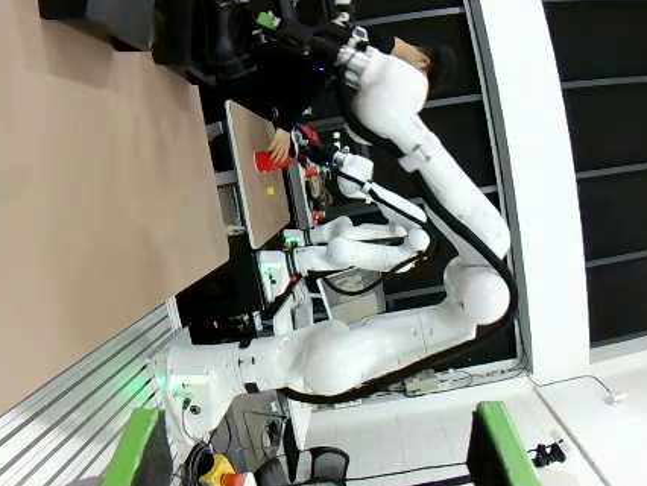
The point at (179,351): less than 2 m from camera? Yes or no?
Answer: yes
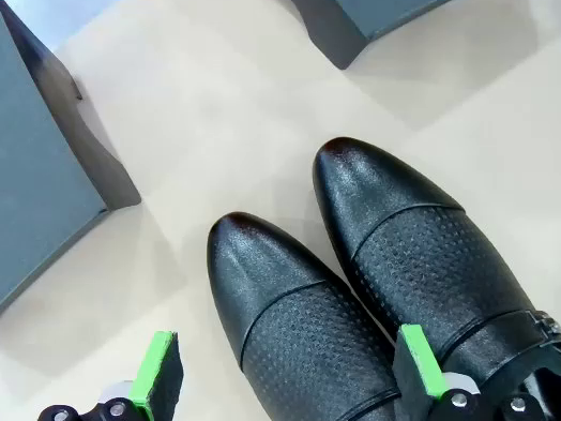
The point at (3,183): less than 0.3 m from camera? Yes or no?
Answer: yes
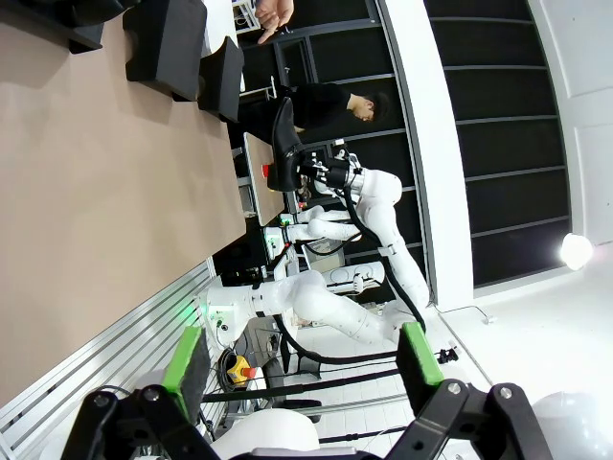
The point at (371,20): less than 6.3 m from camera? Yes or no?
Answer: yes
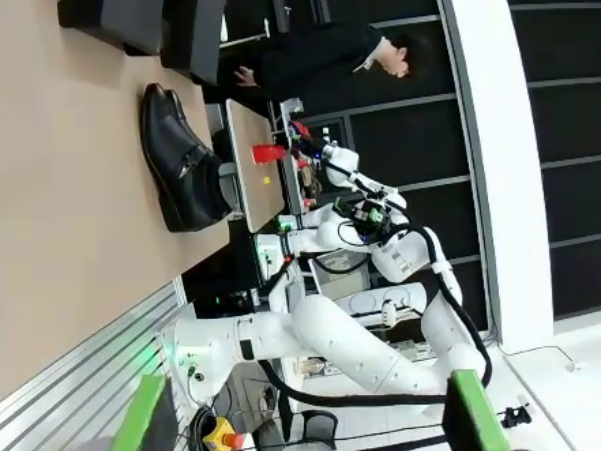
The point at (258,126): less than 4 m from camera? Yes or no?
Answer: yes
